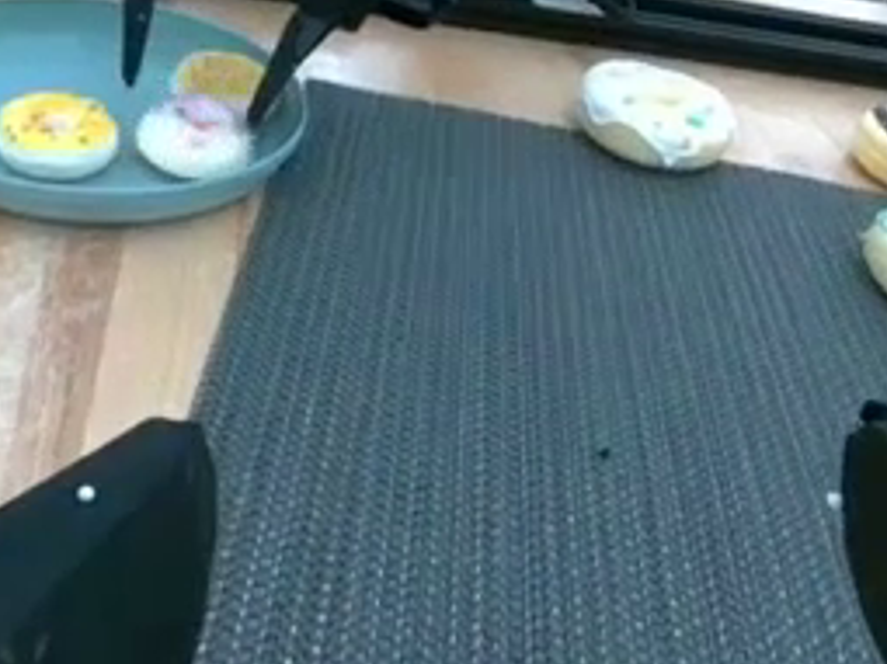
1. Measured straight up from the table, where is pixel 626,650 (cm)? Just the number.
0.0
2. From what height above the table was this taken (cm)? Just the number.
25.1
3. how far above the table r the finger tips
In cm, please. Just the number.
17.8
